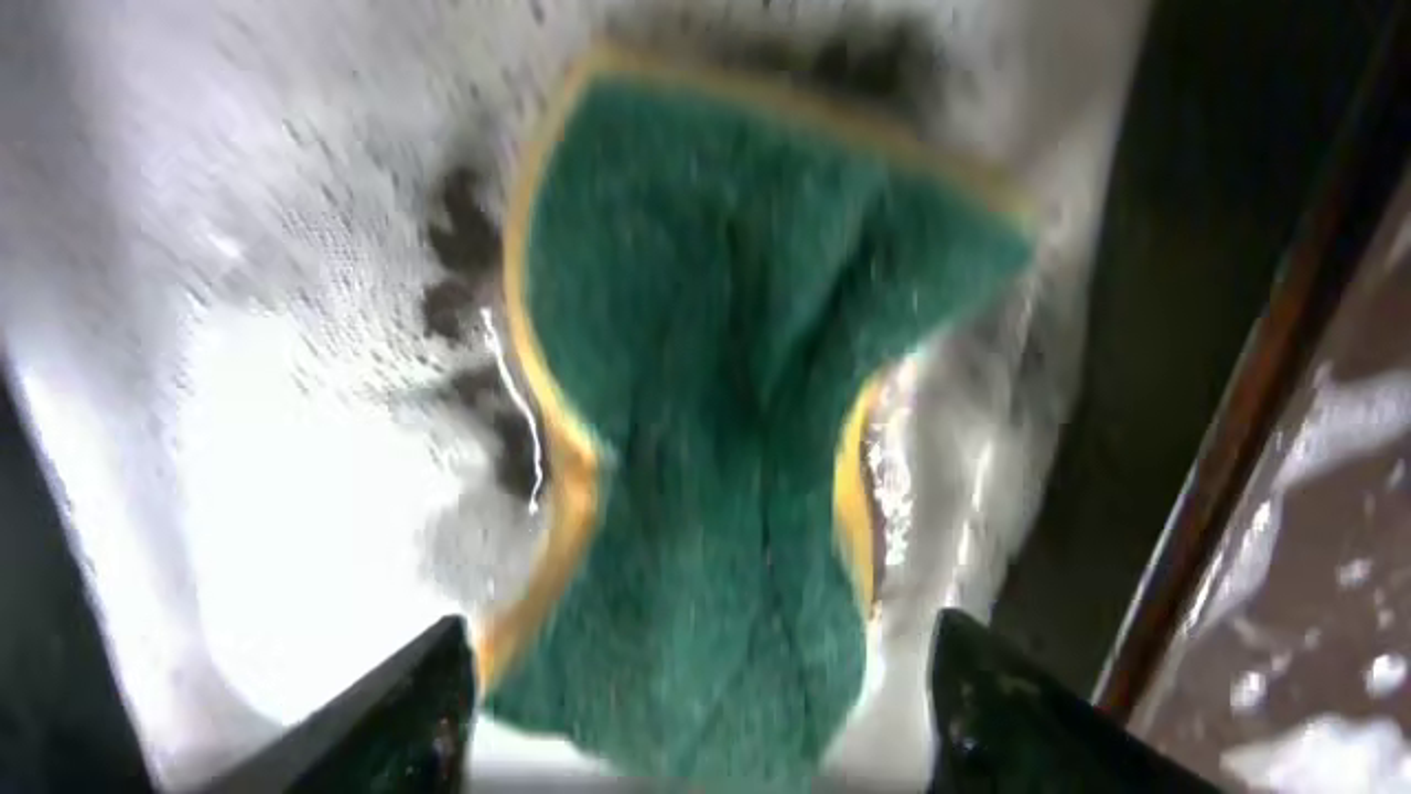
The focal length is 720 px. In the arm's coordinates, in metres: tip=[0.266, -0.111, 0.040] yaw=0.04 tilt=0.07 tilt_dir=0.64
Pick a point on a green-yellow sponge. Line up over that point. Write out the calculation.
Green-yellow sponge: at (728, 420)
Where the gripper would land: (697, 564)
Error right in the picture ≈ 0.005 m
Error up in the picture ≈ 0.024 m
Picture right, in the arm's axes = (cos(yaw), sin(yaw)) = (cos(0.04), sin(0.04)) = (0.999, 0.040)
Picture up, in the arm's axes = (-sin(yaw), cos(yaw)) = (-0.040, 0.999)
Move = error right * picture right + error up * picture up = 0.005 * (0.999, 0.040) + 0.024 * (-0.040, 0.999) = (0.004, 0.024) m
New position = tip + move = (0.266, -0.111) + (0.004, 0.024) = (0.270, -0.087) m
Length of the move = sqrt(0.004^2 + 0.024^2) = 0.024 m
Lined up before moving (within 0.02 m)? 0.024 >= 0.02, so no
